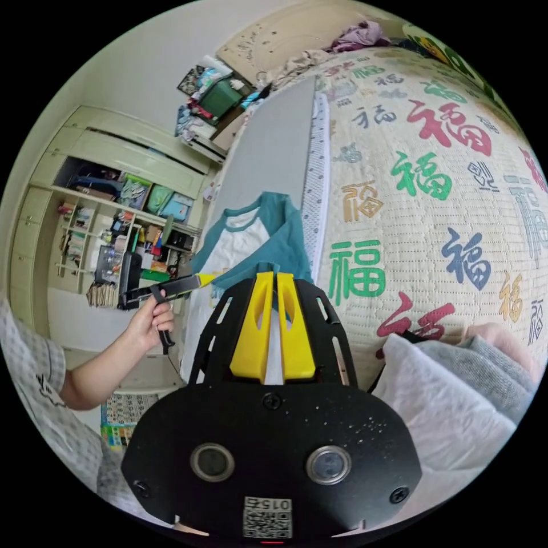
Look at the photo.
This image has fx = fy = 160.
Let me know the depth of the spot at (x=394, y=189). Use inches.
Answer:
9.1 in
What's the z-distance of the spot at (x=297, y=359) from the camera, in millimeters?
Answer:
63 mm
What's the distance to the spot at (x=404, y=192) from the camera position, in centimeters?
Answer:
21.8 cm
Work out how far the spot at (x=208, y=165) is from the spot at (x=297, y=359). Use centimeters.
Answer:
311.8 cm
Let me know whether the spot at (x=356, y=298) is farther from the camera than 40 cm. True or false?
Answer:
false
